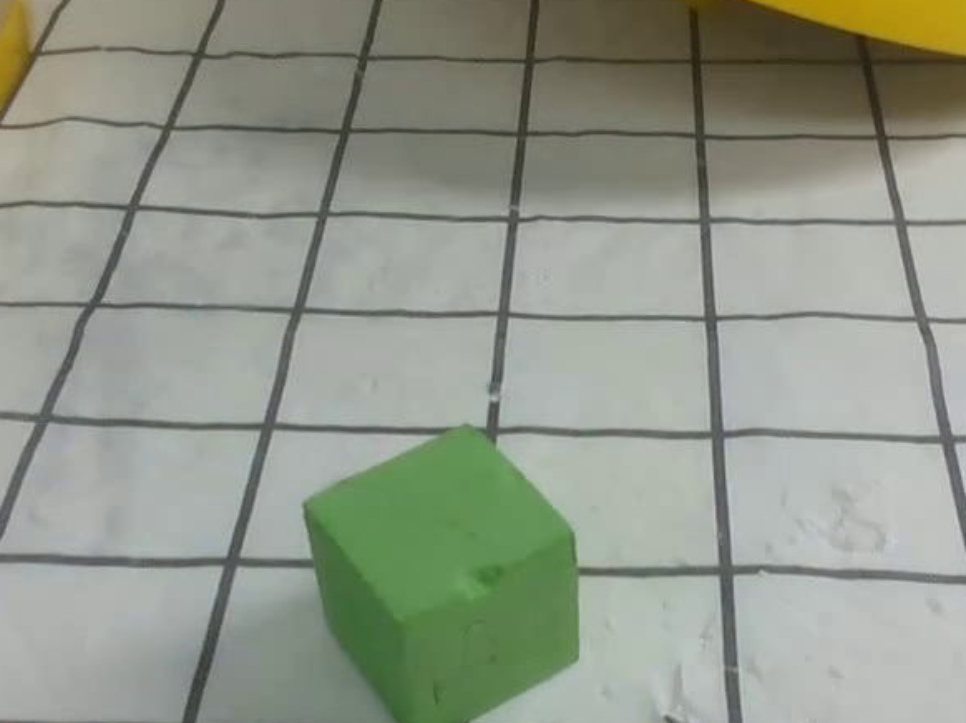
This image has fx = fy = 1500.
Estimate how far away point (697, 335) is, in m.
0.348
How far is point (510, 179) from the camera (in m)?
0.397
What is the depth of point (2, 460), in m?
0.321
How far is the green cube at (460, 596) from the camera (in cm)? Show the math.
Physical size: about 4.8 cm
Opposite edges: (383, 462), (517, 695)
Apparent size = sqrt((517 - 383)^2 + (695 - 462)^2) = 269 px
Distance from the camera = focal length * physical size / apparent size = 1500 * 4.8 / 269 = 26.8 cm
